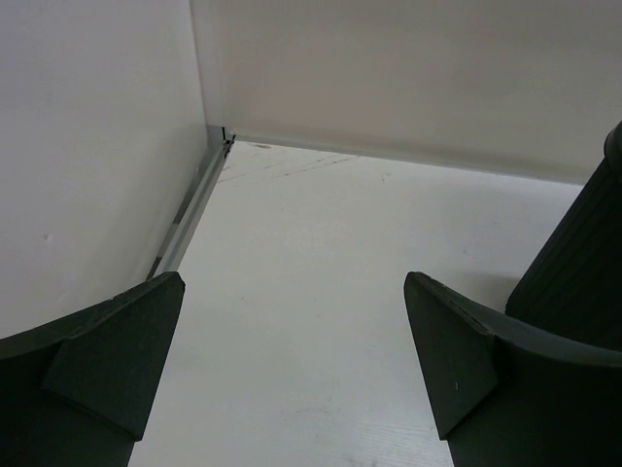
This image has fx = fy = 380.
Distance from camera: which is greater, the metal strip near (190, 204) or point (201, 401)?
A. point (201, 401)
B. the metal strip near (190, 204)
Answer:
B.
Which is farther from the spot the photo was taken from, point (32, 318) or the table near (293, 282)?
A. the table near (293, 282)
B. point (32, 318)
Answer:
A.
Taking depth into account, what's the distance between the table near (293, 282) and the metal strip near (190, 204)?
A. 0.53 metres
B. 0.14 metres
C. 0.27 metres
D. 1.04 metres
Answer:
C.
